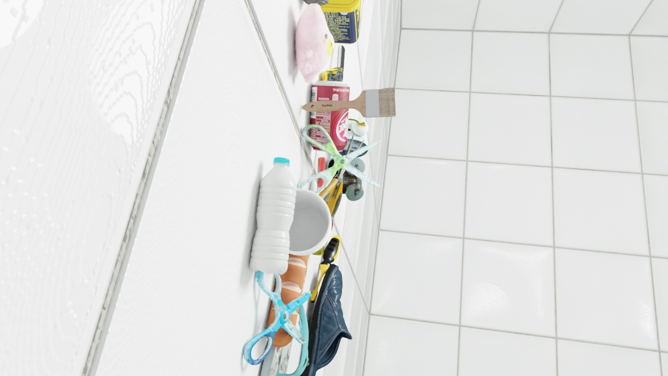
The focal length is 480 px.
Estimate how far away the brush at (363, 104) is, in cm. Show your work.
Edge pixels: (302, 106), (395, 103)
True size parallel to the image plane ~ 14.3 cm
Size in pixels = sqrt((395 - 302)**2 + (106 - 103)**2) = 93 px
Distance = focal length * true size / size in pixels = 480 * 14.3 / 93 = 73.8 cm
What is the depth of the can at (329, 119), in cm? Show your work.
Edge pixels: (341, 82), (338, 150)
True size parallel to the image plane ~ 11.5 cm
Size in pixels = sqrt((341 - 338)**2 + (150 - 82)**2) = 68 px
Distance = focal length * true size / size in pixels = 480 * 11.5 / 68 = 81.2 cm
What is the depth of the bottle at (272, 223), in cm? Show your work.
Edge pixels: (281, 157), (267, 273)
True size parallel to the image plane ~ 13.8 cm
Size in pixels = sqrt((281 - 267)**2 + (273 - 157)**2) = 117 px
Distance = focal length * true size / size in pixels = 480 * 13.8 / 117 = 56.6 cm
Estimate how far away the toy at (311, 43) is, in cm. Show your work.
Edge pixels: (313, 3), (313, 81)
True size parallel to the image plane ~ 11.0 cm
Size in pixels = 81 - 3 = 78 px
Distance = focal length * true size / size in pixels = 480 * 11.0 / 78 = 67.7 cm
